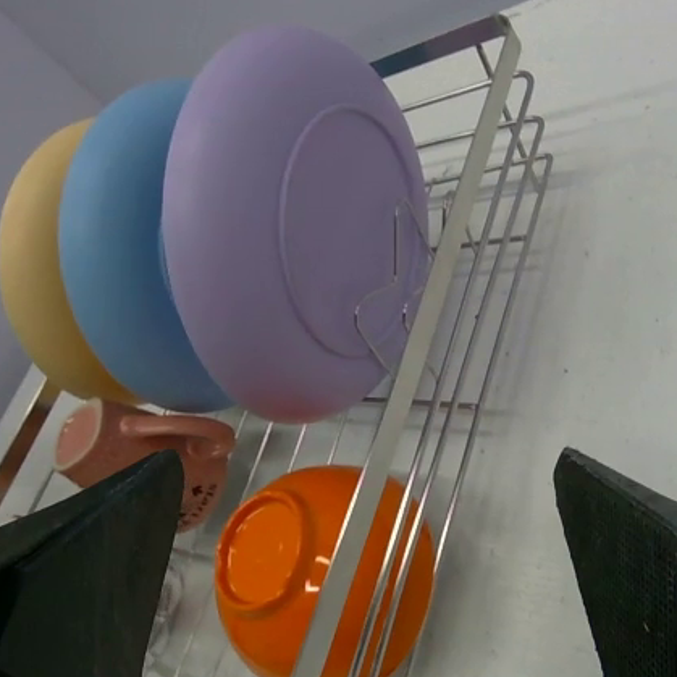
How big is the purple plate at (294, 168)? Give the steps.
True size: about 17.9 cm
Edges: (282, 28), (309, 420)
Apparent size = sqrt((309 - 282)^2 + (420 - 28)^2) = 393 px
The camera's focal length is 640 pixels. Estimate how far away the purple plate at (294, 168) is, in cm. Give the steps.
Depth = focal length * true size / apparent size = 640 * 17.9 / 393 = 29.2 cm
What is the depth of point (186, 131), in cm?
24.6
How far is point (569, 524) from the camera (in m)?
0.140
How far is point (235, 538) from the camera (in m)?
0.303
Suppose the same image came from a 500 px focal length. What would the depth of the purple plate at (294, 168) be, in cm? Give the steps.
Depth = focal length * true size / apparent size = 500 * 17.9 / 393 = 22.8 cm
